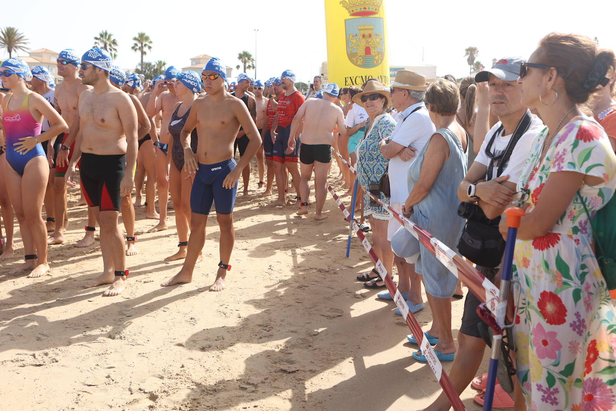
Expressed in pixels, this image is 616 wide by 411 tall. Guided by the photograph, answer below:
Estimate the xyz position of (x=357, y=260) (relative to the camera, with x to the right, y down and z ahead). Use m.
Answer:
(0.62, 0.68, 6.14)

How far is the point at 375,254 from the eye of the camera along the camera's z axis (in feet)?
15.3

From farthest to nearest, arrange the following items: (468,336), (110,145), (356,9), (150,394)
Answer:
(356,9)
(110,145)
(150,394)
(468,336)

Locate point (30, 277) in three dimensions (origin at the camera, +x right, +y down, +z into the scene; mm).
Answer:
(-3043, 788, 5352)

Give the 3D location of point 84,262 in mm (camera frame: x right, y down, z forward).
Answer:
(-2753, 697, 6004)

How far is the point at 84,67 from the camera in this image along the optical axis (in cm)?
474

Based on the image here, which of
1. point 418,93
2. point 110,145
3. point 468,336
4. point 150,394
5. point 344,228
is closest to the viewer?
point 468,336

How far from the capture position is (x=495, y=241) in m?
2.47

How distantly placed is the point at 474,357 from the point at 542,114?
4.27 ft

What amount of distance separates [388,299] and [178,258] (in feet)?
8.89

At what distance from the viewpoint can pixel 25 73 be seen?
5.66m

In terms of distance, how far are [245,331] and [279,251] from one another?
2.52 m

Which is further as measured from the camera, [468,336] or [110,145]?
[110,145]

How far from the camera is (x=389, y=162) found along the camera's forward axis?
439 centimetres

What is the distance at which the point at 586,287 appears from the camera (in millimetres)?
1748

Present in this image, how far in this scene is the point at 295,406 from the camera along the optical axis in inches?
117

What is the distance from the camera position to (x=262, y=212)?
893cm

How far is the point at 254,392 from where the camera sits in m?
3.13

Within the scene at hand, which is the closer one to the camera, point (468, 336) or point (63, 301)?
point (468, 336)

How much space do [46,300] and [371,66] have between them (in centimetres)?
754

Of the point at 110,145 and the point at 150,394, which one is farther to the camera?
the point at 110,145

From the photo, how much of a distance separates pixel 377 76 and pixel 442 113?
7.15m

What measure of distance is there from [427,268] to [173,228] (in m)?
5.24
